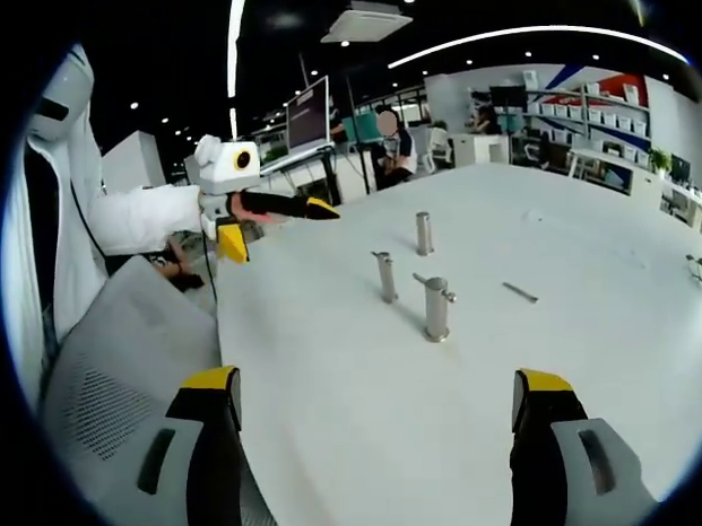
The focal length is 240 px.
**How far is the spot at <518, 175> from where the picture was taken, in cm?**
approx. 68.0 centimeters

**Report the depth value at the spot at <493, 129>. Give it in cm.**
approx. 318.2 centimeters

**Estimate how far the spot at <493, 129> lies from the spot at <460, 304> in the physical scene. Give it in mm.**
approx. 4471 millimeters

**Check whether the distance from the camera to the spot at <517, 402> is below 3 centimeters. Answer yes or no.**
no

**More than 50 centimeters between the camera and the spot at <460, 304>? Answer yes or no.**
no

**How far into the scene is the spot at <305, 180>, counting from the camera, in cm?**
approx. 207.3 centimeters

